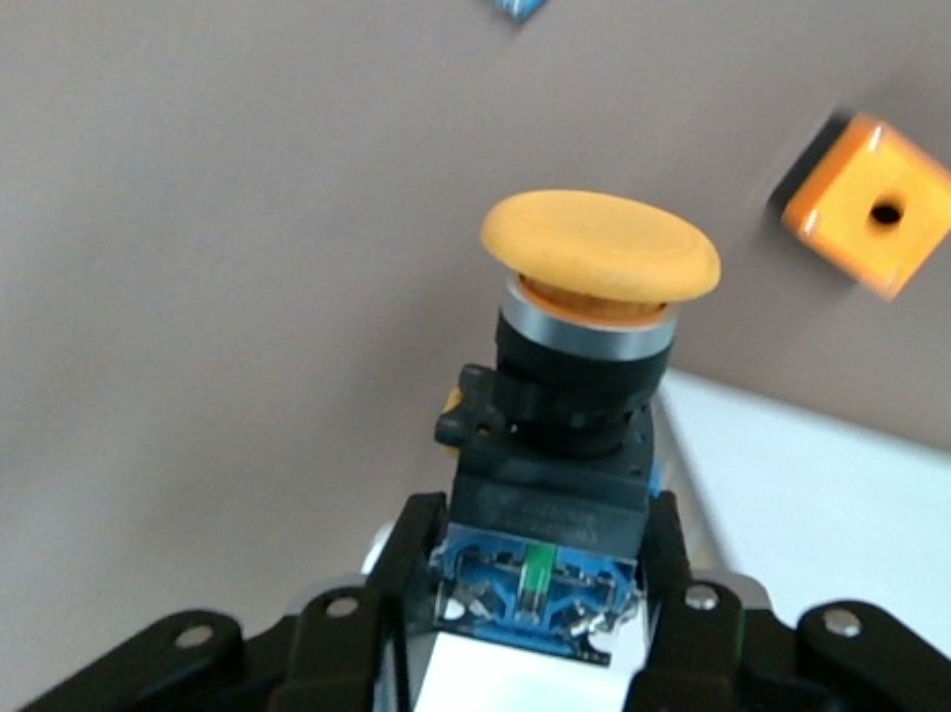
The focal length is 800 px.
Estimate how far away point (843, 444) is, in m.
0.54
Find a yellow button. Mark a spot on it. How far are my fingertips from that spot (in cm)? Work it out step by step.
Where the fingertips would meet: pixel (539, 534), depth ≈ 16.4 cm
Yellow button: pixel (609, 247), depth ≈ 13.1 cm
Forward = object depth - fingertip depth = 13.1 - 16.4 = -3.3 cm
Right of the fingertips ≈ 1.4 cm
Down from the fingertips ≈ -5.9 cm
Distance = √(forward² + right² + down²) = √((-3.3)² + 1.4² + (-5.9)²) = 6.9 cm
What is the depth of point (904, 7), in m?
0.48
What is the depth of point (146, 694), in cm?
9.5
